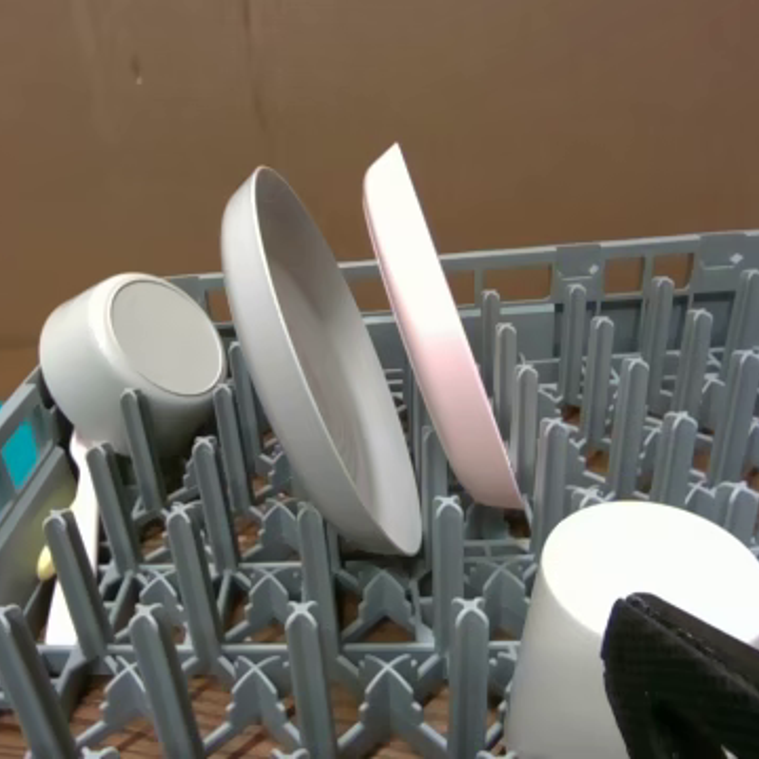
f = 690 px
Before grasping the cup at pixel [637, 553], does the gripper need to go left?
A: Yes
B: No
Answer:
B
fingertips to the cup at pixel [637, 553], forward component along the gripper's axis only?
A: 8.2 cm
B: 15.7 cm
C: 4.2 cm
Answer:
A
